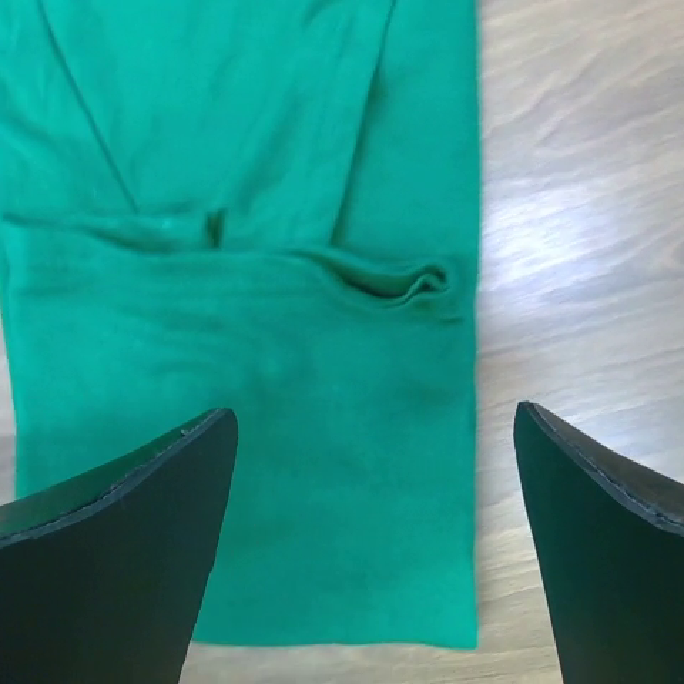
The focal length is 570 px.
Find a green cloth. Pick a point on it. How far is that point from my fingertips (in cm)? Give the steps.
Where the fingertips would meet: pixel (373, 419), depth ≈ 14.9 cm
Green cloth: pixel (234, 200), depth ≈ 24.6 cm
Ahead = object depth − fingertip depth = 24.6 − 14.9 = 9.7 cm
Right of the fingertips ≈ -6.4 cm
Down from the fingertips ≈ -8.3 cm
Straight-line distance = √(ahead² + right² + down²) = √(9.7² + (-6.4)² + (-8.3)²) = 14.3 cm
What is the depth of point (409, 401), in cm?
25.0
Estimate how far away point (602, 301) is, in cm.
24.0
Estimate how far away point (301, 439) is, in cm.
25.5
